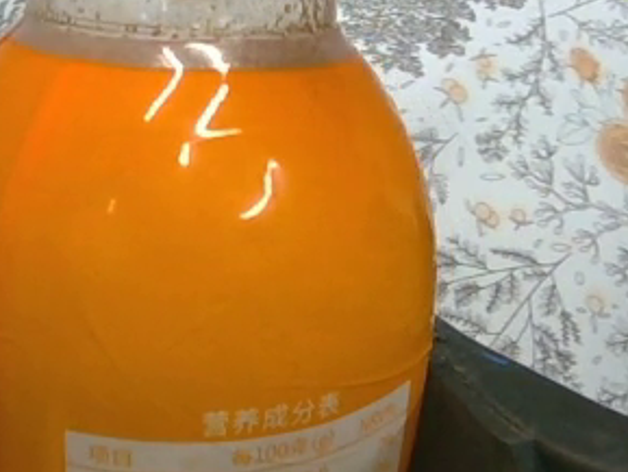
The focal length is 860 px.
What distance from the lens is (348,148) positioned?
88 millimetres

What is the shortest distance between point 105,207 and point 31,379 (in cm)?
1.8

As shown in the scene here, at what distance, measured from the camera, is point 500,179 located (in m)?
0.446

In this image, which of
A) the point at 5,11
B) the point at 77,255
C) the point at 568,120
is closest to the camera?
the point at 77,255

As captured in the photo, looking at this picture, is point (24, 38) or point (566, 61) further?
point (566, 61)

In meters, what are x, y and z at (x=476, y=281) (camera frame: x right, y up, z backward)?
(0.074, -0.021, -0.417)

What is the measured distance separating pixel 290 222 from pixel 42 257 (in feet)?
0.076

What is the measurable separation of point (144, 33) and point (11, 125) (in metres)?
0.016

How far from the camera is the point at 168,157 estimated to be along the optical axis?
77 millimetres

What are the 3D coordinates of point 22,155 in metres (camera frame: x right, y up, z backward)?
(-0.027, 0.008, -0.077)

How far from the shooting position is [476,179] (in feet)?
1.441

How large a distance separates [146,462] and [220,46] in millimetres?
40

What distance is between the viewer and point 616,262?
0.456m

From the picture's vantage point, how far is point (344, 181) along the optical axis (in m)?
0.086

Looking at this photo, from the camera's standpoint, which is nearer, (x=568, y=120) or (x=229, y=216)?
(x=229, y=216)

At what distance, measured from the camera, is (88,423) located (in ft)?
0.258

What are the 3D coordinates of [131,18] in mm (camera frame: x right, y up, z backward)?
(-17, 21, -79)

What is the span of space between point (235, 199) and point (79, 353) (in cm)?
2.0

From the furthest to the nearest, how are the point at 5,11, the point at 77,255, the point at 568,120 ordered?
the point at 568,120 → the point at 5,11 → the point at 77,255

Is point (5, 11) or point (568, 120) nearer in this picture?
point (5, 11)

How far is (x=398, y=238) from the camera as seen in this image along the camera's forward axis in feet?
0.301

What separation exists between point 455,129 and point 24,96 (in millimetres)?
382

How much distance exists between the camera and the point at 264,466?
0.084 meters
